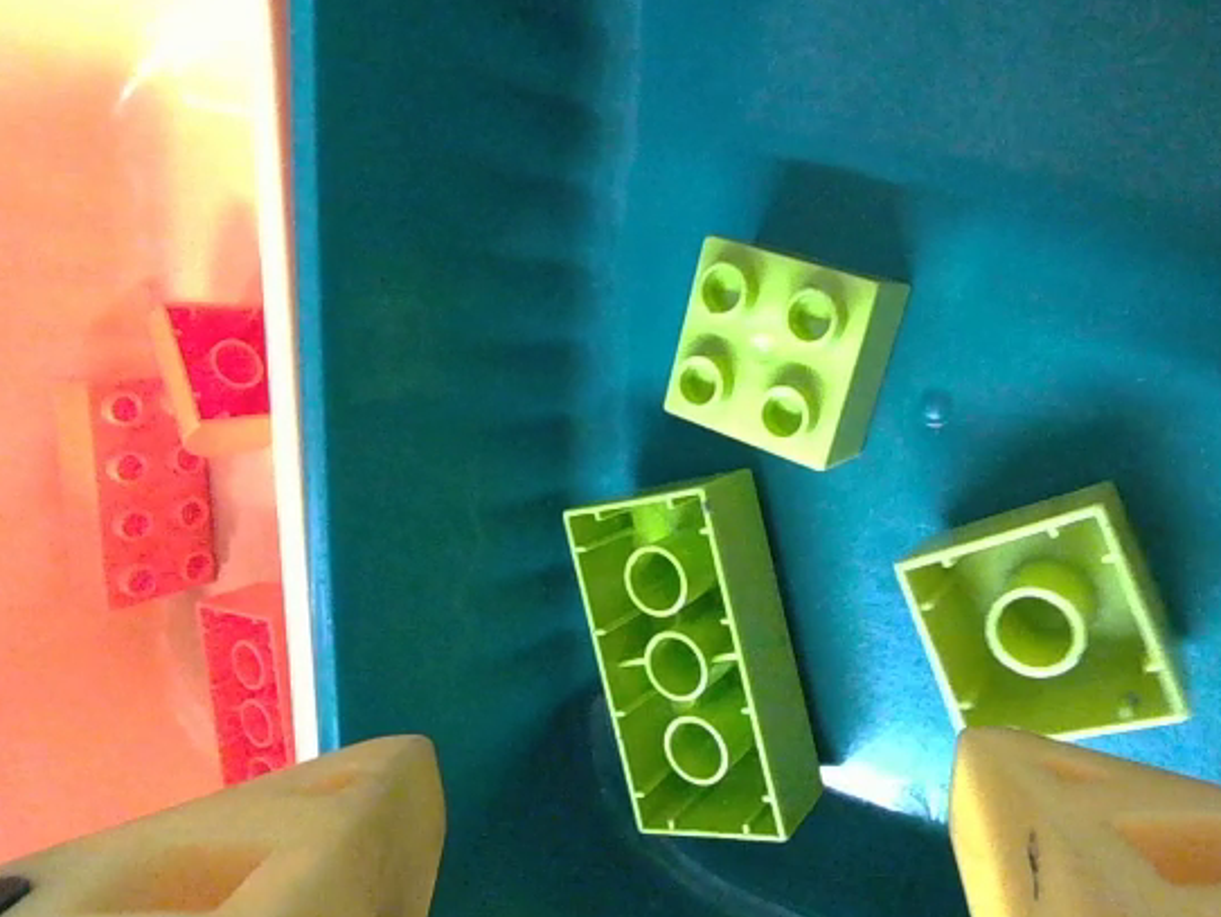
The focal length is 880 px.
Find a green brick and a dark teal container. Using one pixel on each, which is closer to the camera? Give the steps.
Green brick: at (674, 566), depth ≈ 16.4 cm
Dark teal container: at (1095, 120), depth ≈ 13.3 cm
Compare the depths: 13.3 < 16.4
Closer: dark teal container
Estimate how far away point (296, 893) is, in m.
0.06
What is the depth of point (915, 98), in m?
0.15
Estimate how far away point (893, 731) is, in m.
0.16
